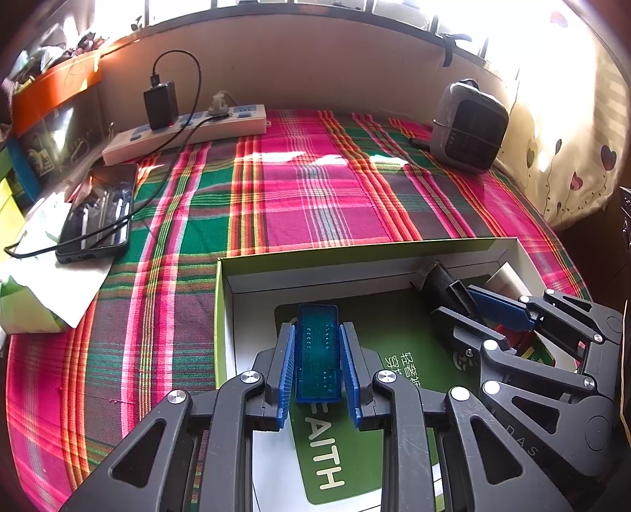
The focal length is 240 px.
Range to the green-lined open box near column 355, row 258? Looks like 5.6 inches.
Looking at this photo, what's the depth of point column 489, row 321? 5.7 inches, roughly.
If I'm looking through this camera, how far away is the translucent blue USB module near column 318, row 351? It's about 4.6 inches away.
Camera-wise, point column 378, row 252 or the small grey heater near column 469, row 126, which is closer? Should be point column 378, row 252.
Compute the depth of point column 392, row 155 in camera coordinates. Its depth is about 11.4 inches.
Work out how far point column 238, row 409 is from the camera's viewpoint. It's about 2.5 inches away.
